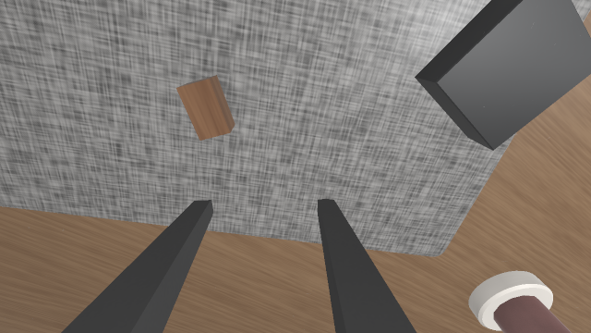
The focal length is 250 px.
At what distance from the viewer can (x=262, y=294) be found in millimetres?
311

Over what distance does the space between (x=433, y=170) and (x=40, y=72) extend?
1.106ft

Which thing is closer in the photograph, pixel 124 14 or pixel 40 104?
pixel 124 14

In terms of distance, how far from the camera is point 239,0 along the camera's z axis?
172mm

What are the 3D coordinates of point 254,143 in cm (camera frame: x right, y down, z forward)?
(-3.6, -2.0, 22.0)

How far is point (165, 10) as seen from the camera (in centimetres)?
17.3

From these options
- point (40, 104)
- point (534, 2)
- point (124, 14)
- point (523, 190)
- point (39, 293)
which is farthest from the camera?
point (39, 293)

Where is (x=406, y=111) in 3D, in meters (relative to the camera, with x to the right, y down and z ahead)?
(0.095, -0.047, 0.212)

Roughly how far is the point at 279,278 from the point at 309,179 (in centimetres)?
14.1

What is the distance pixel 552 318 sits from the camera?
0.273m

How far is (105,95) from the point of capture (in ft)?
0.646

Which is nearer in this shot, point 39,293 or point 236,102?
point 236,102

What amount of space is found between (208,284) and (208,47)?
259mm

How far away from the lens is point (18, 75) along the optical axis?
0.188 metres

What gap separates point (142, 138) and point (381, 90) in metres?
0.205

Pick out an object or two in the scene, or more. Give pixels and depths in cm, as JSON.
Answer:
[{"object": "block", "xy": [207, 107], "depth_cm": 18.2}, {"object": "box", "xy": [509, 67], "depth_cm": 16.8}]

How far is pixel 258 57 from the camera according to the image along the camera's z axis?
189 mm

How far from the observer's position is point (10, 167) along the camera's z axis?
0.221 meters
